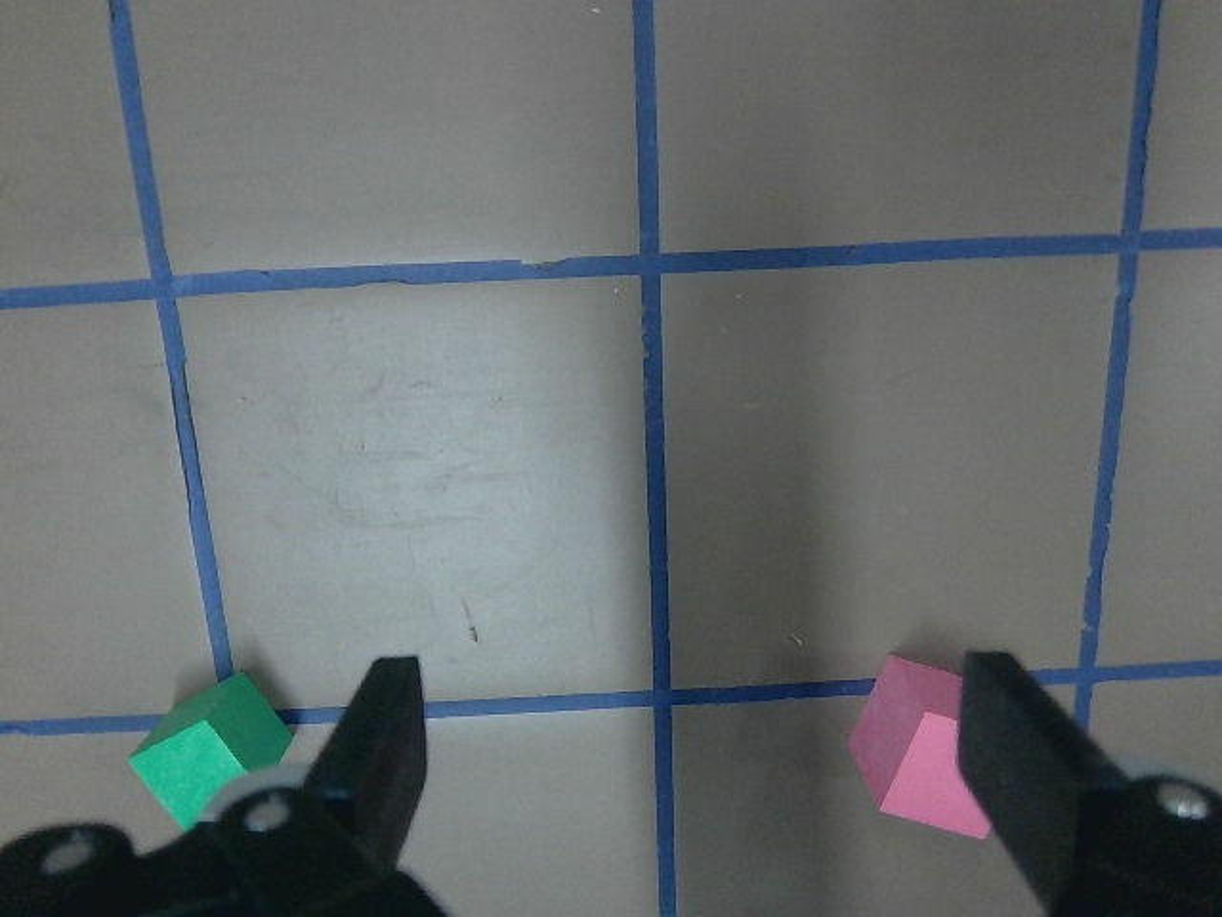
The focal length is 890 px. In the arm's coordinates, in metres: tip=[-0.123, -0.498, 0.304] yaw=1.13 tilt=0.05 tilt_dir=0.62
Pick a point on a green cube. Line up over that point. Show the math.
Green cube: at (222, 734)
Going straight down, the gripper lands at: (637, 395)
Gap right in the picture ≈ -0.214 m
Gap up in the picture ≈ -0.163 m
Picture right, in the arm's axes = (cos(yaw), sin(yaw)) = (cos(1.13), sin(1.13)) = (0.427, 0.904)
Picture up, in the arm's axes = (-sin(yaw), cos(yaw)) = (-0.904, 0.427)
Move = gap right × picture right + gap up × picture up = -0.214 × (0.427, 0.904) + (-0.163) × (-0.904, 0.427) = (0.056, -0.263) m
Goal = tip + move = (-0.123, -0.498) + (0.056, -0.263) = (-0.067, -0.761) m
Length of the move = √(0.056² + (-0.263)²) = 0.269 m
Already lined up (within 0.02 m)? 0.269 ≥ 0.02, so no
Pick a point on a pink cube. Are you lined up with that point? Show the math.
Pink cube: at (905, 734)
Going straight down, the gripper lands at: (637, 395)
Gap right in the picture ≈ 0.132 m
Gap up in the picture ≈ -0.168 m
Picture right, in the arm's axes = (cos(yaw), sin(yaw)) = (cos(1.13), sin(1.13)) = (0.427, 0.904)
Picture up, in the arm's axes = (-sin(yaw), cos(yaw)) = (-0.904, 0.427)
Move = gap right × picture right + gap up × picture up = 0.132 × (0.427, 0.904) + (-0.168) × (-0.904, 0.427) = (0.208, 0.048) m
Goal = tip + move = (-0.123, -0.498) + (0.208, 0.048) = (0.085, -0.450) m
Length of the move = √(0.208² + 0.048²) = 0.213 m
Lined up (within 0.02 m)? 0.213 ≥ 0.02, so no
